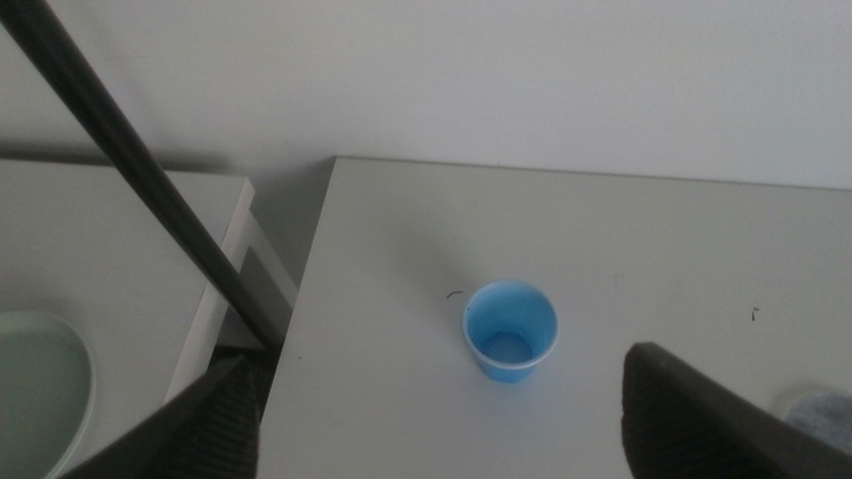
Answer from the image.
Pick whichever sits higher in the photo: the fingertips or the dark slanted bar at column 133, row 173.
the dark slanted bar at column 133, row 173
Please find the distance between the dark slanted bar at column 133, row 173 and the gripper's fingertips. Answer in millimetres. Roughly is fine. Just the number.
266
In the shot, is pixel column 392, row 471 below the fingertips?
yes
